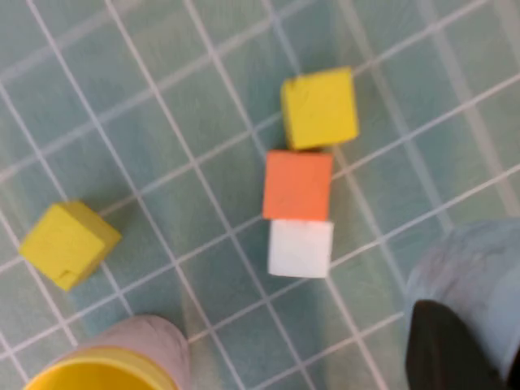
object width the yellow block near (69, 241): 4 centimeters
